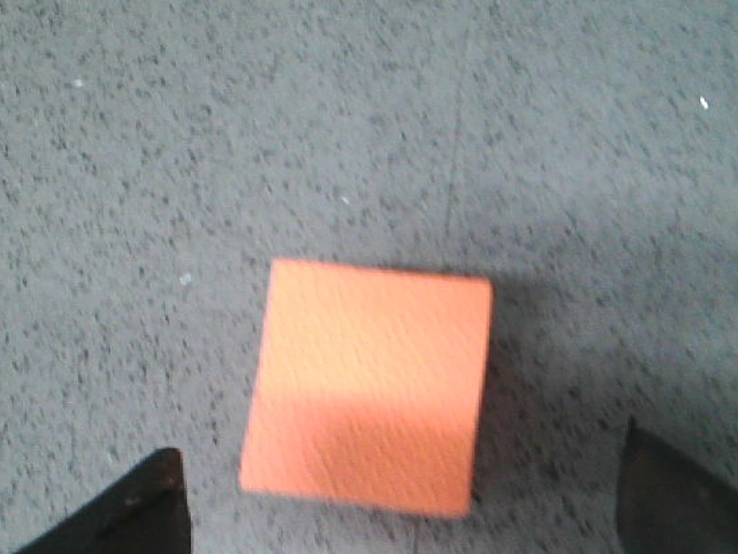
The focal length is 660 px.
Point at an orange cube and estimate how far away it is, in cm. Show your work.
Pixel: (363, 417)
Edge pixels: (353, 502), (379, 269)
Span in pixels = sqrt((379 - 353)**2 + (502 - 269)**2) = 234 px
Real span ~ 6.1 cm
Distance from the camera = focal length * real span / span in pixels = 660 * 6.1 / 234 = 17.2 cm
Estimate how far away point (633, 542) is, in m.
0.110
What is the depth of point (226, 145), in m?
0.259
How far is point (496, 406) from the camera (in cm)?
23.0
